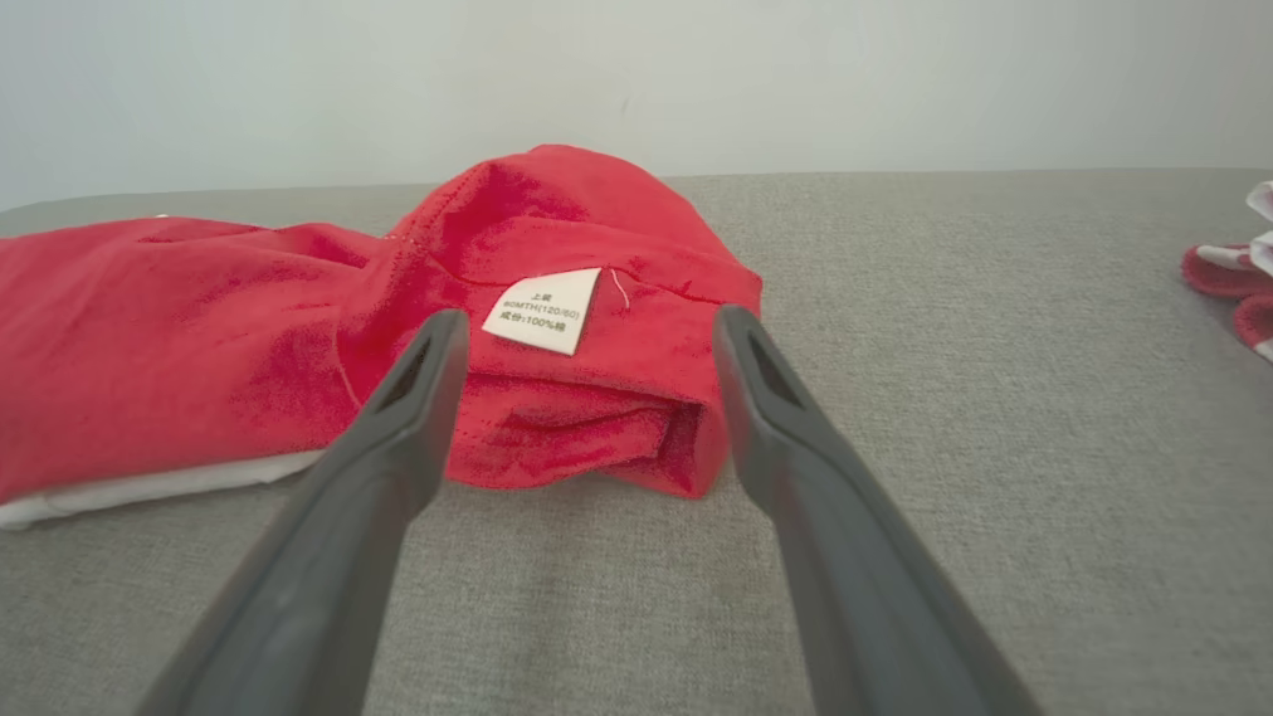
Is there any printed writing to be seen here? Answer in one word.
Yes
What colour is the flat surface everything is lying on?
Grey
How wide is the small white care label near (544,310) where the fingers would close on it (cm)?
2.5 centimeters
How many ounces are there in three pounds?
There are 48 ounces in three pounds.
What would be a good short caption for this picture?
Crumpled red garment with a label
